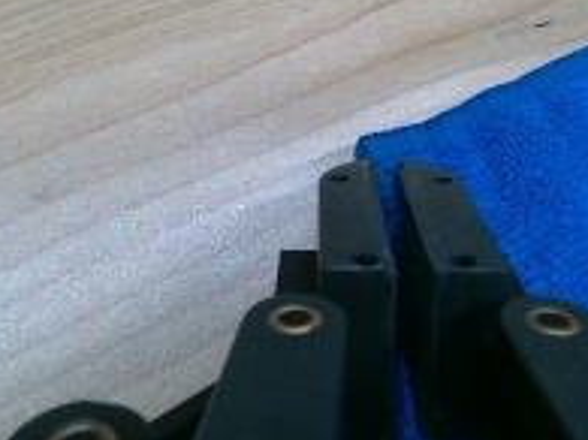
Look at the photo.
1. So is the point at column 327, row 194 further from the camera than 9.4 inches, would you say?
no
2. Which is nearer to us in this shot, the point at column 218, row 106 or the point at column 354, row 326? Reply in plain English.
In the comparison between the point at column 218, row 106 and the point at column 354, row 326, the closer to the camera is the point at column 354, row 326.
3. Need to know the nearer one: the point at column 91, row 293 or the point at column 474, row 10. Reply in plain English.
Of the point at column 91, row 293 and the point at column 474, row 10, the one in front from the camera's view is the point at column 91, row 293.
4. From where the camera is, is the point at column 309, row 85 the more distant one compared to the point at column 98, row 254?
yes
